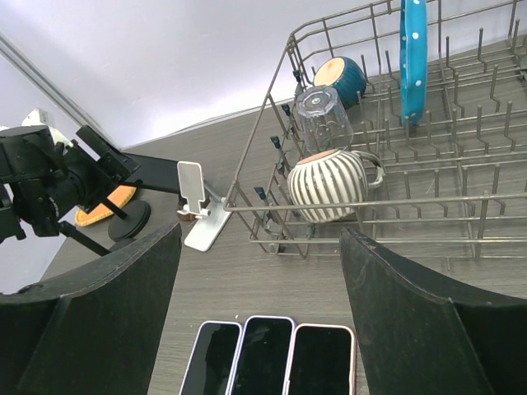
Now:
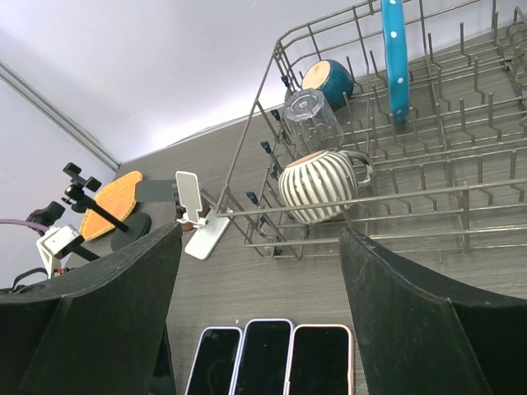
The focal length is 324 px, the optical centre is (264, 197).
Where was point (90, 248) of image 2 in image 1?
[87, 233]
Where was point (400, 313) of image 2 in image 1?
on the gripper
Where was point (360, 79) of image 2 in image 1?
[372, 78]
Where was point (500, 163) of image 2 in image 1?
[511, 173]
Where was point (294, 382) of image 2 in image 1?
[294, 381]
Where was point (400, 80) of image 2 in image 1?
[418, 82]
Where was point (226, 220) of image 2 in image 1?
[228, 212]
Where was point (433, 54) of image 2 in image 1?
[449, 58]
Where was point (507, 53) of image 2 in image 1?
[523, 62]
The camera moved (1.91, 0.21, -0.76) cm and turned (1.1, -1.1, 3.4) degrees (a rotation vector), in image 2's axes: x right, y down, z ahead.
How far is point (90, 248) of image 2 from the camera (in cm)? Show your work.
Same point in image 1: (87, 233)
Lens distortion: small
Without the rotation = (87, 233) rotated by (-1.1, 1.1, -3.4) degrees = (97, 249)
Shift in x = 97 - 90 = 7 px, too small to triangulate
Estimated depth: about 80.9 cm
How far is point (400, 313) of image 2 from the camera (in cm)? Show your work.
Same point in image 1: it moves with the camera, so can't triangulate
Estimated depth: about 8.2 cm
